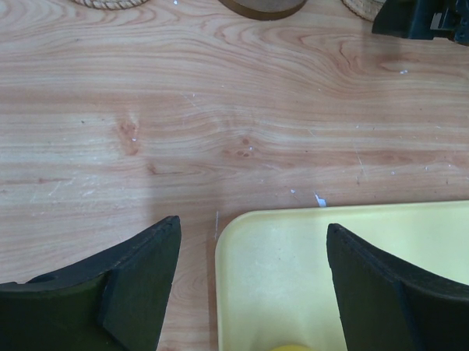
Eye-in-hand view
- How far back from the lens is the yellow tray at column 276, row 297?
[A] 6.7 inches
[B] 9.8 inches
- [B] 9.8 inches
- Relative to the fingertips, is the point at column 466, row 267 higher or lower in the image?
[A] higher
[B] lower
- [B] lower
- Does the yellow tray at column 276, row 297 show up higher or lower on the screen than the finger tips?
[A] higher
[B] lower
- [B] lower
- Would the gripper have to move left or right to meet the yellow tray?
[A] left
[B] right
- [B] right
